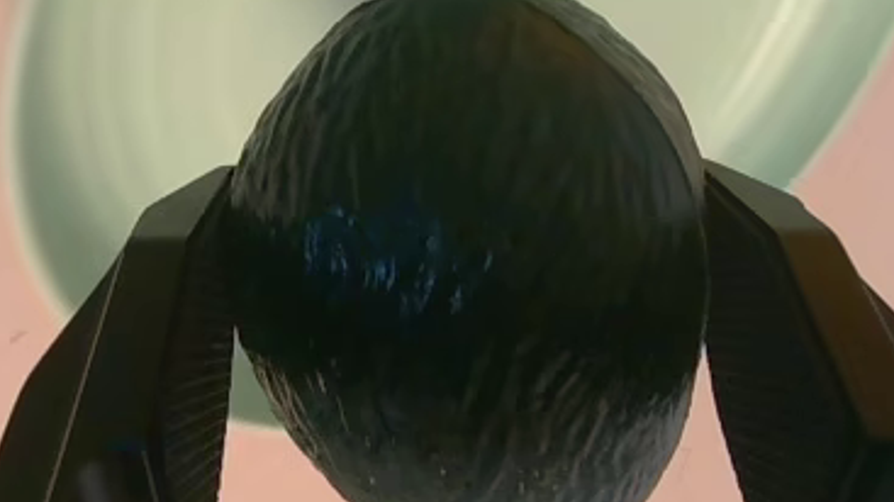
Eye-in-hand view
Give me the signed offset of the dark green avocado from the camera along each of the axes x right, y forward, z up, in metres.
(0.008, 0.090, -0.012)

